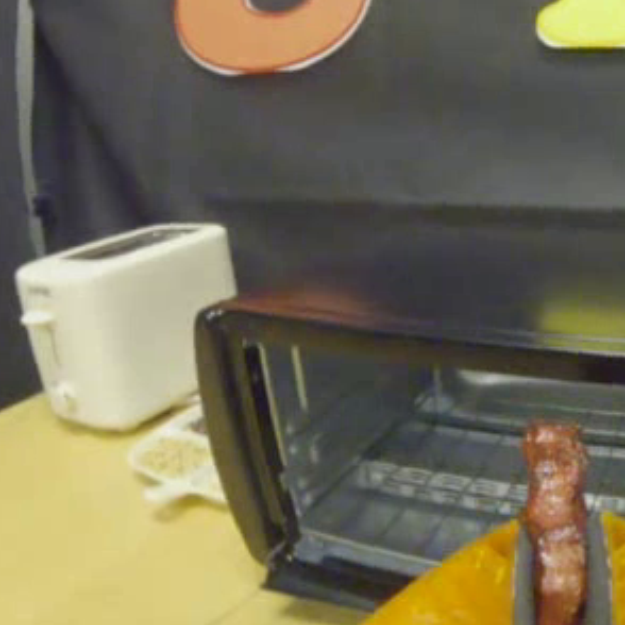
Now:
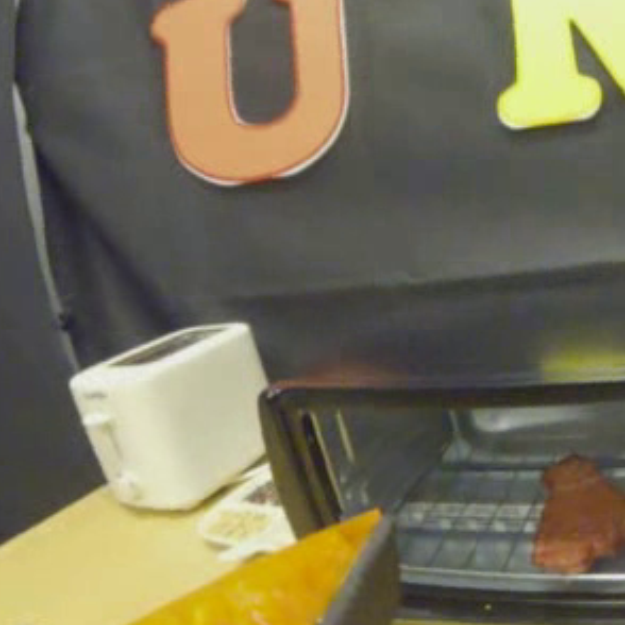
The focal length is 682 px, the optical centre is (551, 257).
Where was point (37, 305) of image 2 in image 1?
[11, 186]
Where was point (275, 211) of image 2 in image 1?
[273, 108]
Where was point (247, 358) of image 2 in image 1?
[217, 264]
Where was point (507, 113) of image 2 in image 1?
[546, 30]
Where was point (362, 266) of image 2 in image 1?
[359, 183]
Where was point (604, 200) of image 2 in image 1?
out of view
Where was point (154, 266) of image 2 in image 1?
[137, 154]
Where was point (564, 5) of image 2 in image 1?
out of view
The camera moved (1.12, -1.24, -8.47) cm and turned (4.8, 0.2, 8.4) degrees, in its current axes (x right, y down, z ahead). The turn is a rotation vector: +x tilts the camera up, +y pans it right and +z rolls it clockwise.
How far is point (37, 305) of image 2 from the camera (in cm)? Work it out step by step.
In image 1: (11, 186)
Lens distortion: too large to triangulate
Depth ≈ 74.8 cm
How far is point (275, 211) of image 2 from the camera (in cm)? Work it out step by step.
In image 1: (273, 108)
Lens distortion: too large to triangulate
Depth ≈ 79.9 cm
